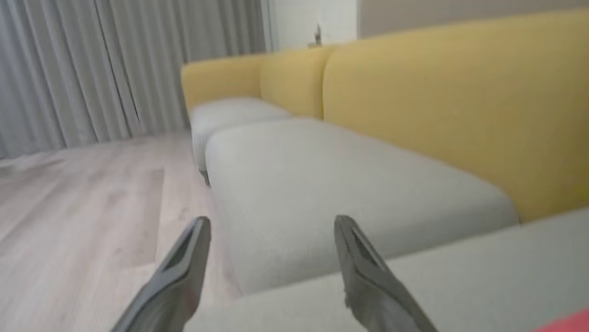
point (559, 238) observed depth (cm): 43.6
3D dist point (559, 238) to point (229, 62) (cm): 265.9
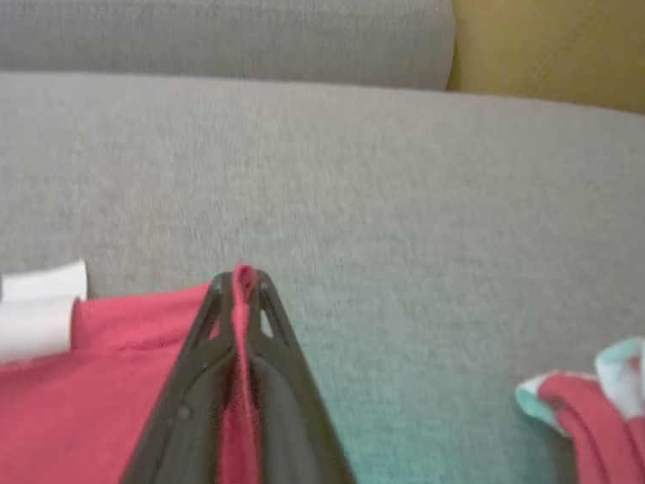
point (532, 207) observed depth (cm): 19.8
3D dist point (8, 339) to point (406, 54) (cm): 35.4
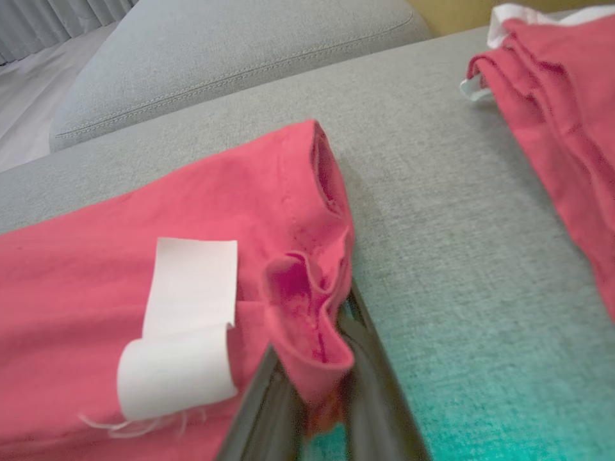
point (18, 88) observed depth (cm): 215.2
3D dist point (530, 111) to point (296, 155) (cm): 8.3
